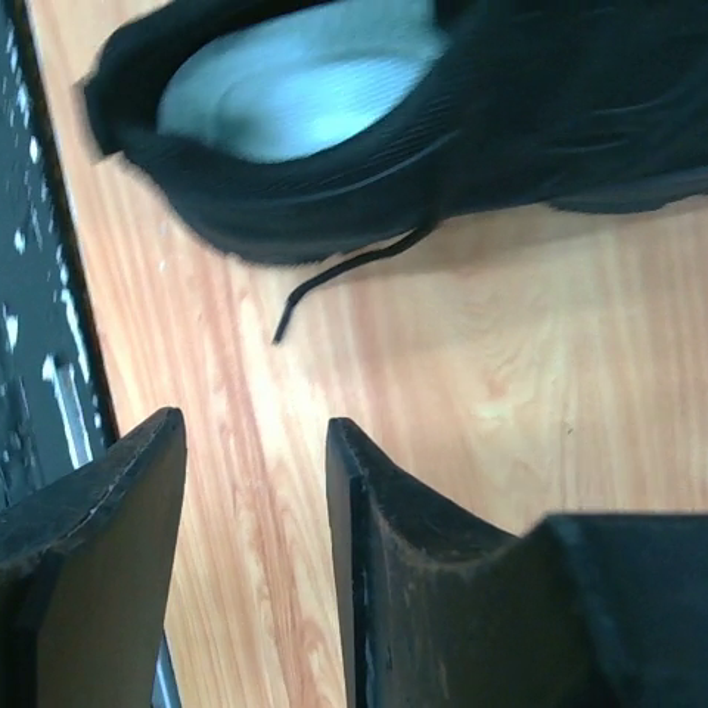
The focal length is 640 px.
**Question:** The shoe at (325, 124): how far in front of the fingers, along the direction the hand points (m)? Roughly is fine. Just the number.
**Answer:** 0.11

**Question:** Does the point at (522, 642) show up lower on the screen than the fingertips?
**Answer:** yes

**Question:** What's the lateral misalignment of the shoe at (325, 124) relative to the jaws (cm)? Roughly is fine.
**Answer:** right: 2

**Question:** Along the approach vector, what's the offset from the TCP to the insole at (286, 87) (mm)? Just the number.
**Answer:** 115

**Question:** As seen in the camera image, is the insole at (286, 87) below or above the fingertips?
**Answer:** above

